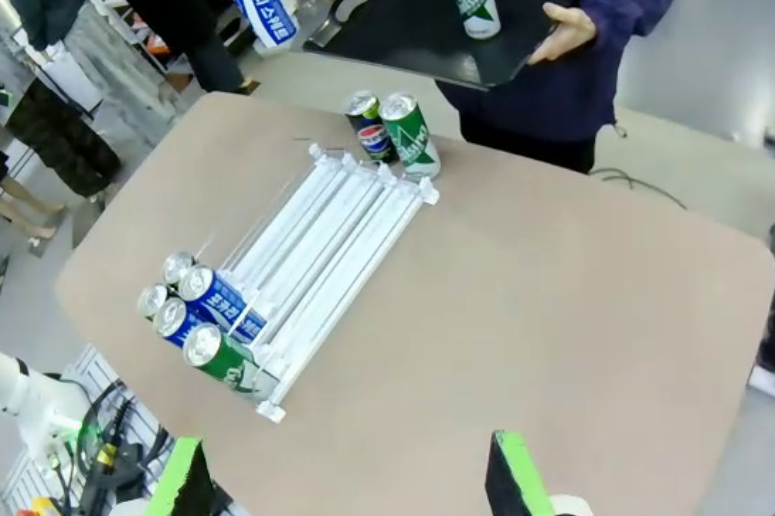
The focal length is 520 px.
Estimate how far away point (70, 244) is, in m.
2.879
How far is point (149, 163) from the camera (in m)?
1.082
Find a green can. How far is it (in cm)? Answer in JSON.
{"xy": [403, 115], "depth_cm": 63.6}
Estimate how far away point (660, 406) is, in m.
0.469
